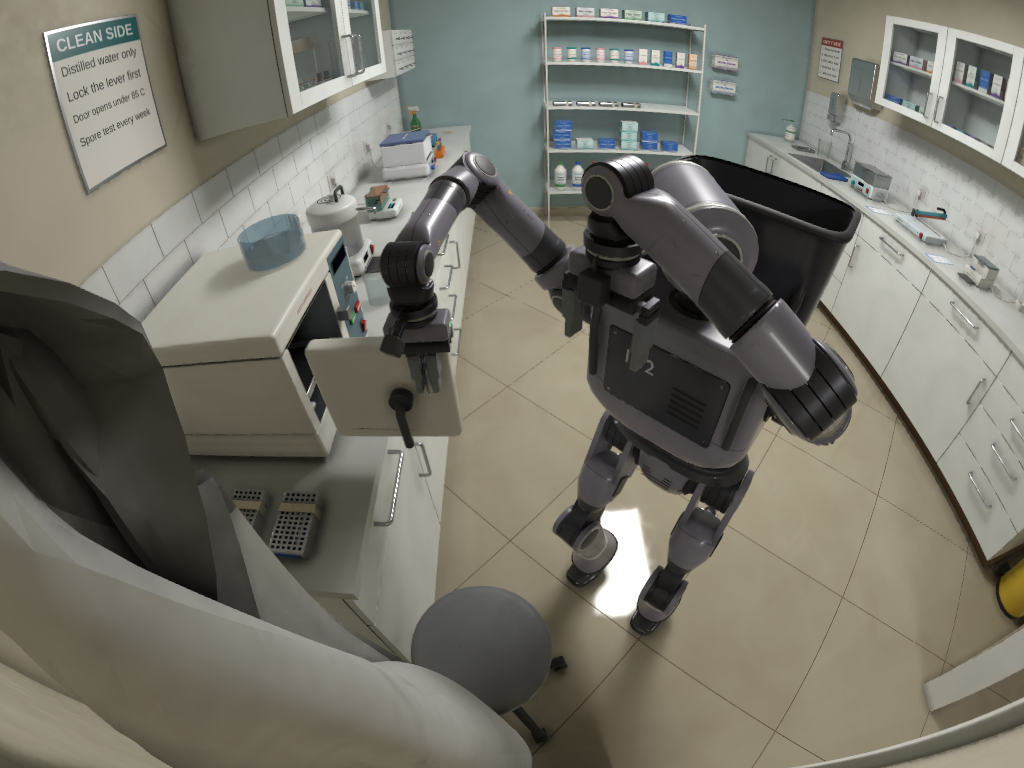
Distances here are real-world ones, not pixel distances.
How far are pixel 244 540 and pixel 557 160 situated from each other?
4005 mm

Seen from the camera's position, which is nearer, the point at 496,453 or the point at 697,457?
the point at 697,457

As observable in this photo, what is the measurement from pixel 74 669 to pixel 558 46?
13.052 feet

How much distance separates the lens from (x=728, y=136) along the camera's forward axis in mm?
3416

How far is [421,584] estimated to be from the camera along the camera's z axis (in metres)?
1.317

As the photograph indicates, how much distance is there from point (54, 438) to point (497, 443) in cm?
206.5

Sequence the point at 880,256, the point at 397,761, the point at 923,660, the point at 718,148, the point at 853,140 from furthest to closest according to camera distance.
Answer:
the point at 718,148, the point at 853,140, the point at 880,256, the point at 923,660, the point at 397,761

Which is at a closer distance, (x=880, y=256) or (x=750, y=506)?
(x=750, y=506)

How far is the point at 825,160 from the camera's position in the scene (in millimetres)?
2864

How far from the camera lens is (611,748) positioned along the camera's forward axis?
1.151 m

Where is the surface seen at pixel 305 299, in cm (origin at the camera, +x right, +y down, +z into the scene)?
(-40.8, -16.7, 85.9)

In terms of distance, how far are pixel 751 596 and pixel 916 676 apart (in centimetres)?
84.9

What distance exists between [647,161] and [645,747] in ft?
13.179

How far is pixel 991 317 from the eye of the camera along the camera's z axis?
4.248 feet

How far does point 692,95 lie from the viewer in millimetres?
3195

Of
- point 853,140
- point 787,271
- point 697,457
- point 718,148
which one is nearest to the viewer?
point 787,271

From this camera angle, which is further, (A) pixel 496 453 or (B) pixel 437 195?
(A) pixel 496 453

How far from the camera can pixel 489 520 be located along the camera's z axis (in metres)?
1.828

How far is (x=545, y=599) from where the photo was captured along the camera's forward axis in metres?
1.568

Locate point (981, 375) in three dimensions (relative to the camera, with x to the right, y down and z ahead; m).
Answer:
(2.137, -0.039, 1.382)

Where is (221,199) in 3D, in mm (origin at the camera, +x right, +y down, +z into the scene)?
(-865, -549, 1143)

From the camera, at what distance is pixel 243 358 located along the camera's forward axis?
76.0 cm

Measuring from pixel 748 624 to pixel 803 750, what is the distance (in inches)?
21.21
